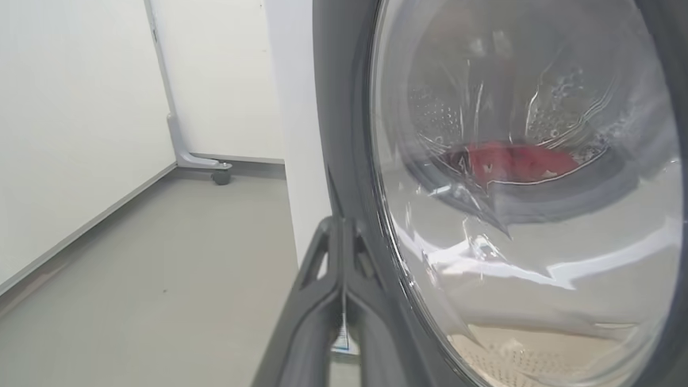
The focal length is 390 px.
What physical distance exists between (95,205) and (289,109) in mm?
783

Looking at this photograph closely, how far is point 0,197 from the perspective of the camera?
758 millimetres

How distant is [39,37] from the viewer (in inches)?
29.77

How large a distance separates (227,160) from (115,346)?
0.61 m

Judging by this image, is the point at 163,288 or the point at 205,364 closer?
the point at 205,364

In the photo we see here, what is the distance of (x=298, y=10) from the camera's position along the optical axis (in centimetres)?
37.2

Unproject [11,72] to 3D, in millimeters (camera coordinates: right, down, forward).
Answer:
(-667, -240, 726)

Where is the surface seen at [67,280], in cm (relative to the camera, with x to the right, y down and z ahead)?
(-61.3, 19.5, 85.4)

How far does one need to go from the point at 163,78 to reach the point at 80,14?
0.27m

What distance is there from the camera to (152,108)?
3.496 ft

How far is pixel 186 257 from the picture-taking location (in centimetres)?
89.8

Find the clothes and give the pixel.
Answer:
(510, 160)

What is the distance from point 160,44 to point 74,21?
0.759ft

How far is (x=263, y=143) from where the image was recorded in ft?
3.64

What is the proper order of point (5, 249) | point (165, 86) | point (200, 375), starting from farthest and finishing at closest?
point (165, 86) > point (5, 249) > point (200, 375)

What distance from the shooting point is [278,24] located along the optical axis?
39.2 cm

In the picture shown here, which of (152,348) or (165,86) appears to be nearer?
(152,348)

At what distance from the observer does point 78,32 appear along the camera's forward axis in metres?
0.83
